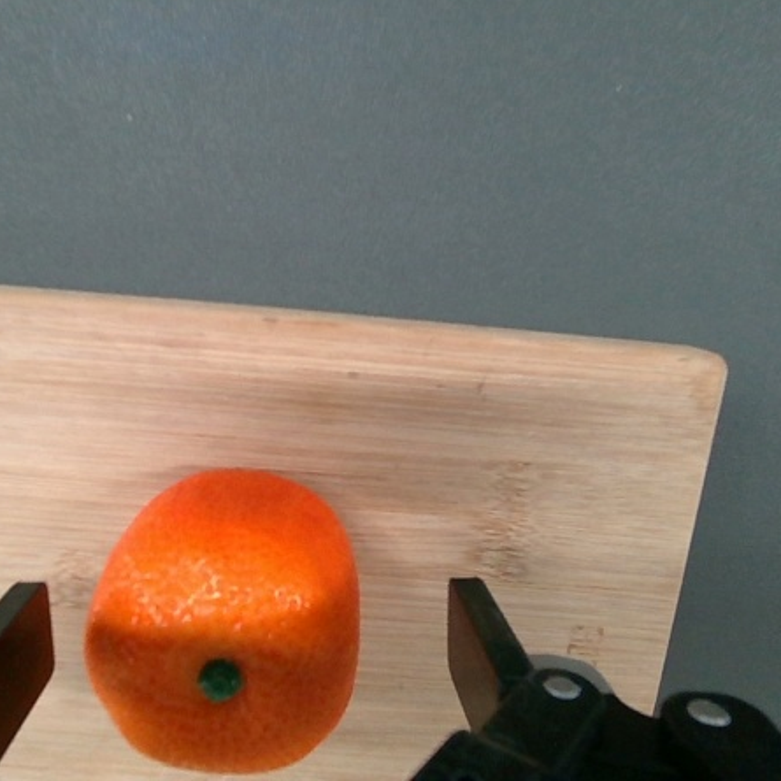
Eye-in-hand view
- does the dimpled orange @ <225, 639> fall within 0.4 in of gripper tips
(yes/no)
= no
